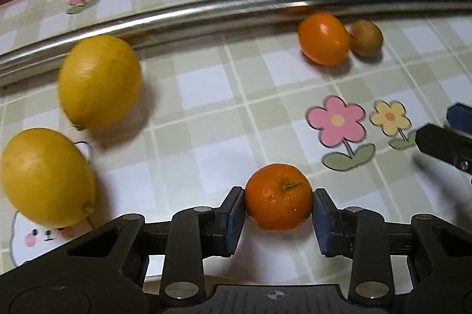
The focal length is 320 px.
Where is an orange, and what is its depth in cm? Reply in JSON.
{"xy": [277, 193], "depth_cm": 14.5}
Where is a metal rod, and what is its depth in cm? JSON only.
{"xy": [233, 12], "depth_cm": 23.4}
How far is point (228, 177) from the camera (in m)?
0.19
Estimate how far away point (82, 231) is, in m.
0.16
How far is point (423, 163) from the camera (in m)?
0.21
